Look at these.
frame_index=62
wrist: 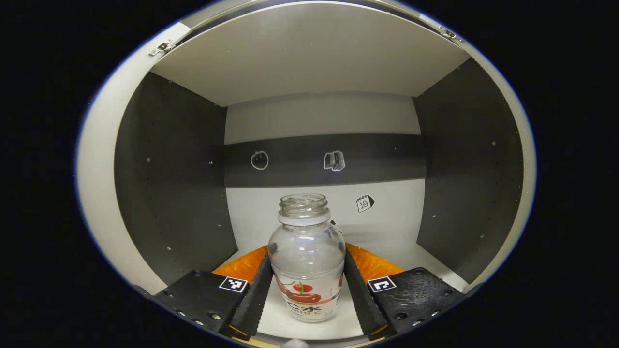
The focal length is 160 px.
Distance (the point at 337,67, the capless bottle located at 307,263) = 295 mm.
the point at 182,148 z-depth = 190 mm.
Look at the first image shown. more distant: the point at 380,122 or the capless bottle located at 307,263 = The point at 380,122.
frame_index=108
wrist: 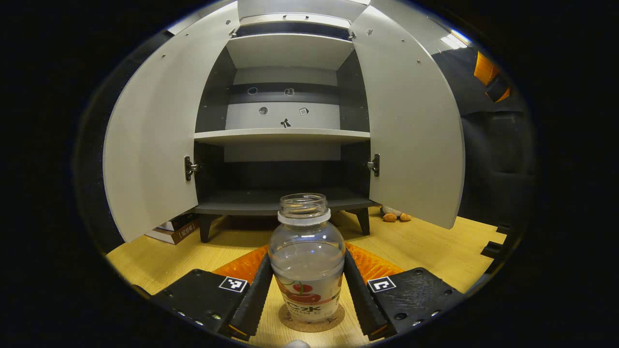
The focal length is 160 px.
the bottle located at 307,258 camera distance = 93 mm.
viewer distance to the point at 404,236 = 384 mm.
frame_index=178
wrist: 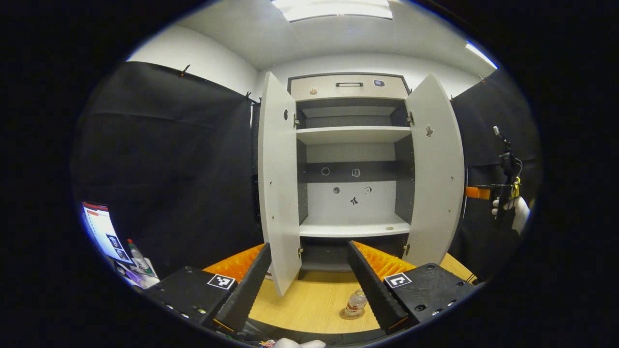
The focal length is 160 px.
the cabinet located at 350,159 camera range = 770 mm.
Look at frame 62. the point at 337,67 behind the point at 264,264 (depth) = 93 mm.
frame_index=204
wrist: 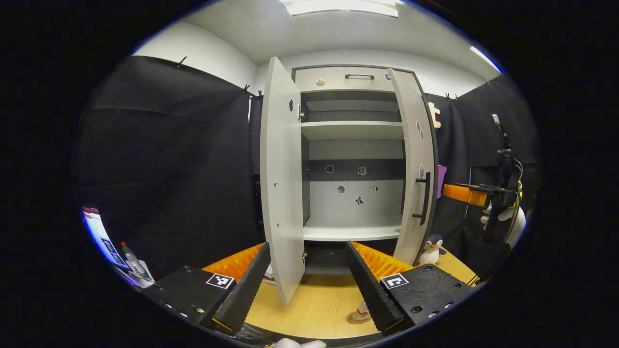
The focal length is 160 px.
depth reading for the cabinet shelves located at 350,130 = 546 mm.
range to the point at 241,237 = 943 mm.
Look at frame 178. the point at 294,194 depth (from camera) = 526 mm.
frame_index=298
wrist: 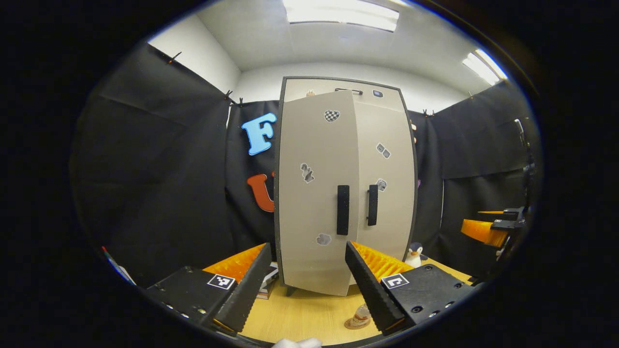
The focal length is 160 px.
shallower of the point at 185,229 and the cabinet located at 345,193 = The cabinet located at 345,193.
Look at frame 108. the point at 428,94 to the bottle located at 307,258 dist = 311 mm.
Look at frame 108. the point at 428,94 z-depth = 172 mm.
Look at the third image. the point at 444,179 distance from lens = 303 mm.
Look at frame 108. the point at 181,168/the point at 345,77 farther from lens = The point at 345,77.
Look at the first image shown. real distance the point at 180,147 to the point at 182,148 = 6 mm.
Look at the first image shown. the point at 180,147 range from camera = 185 mm.
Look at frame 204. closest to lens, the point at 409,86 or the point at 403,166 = The point at 409,86.
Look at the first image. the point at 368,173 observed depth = 306 mm.
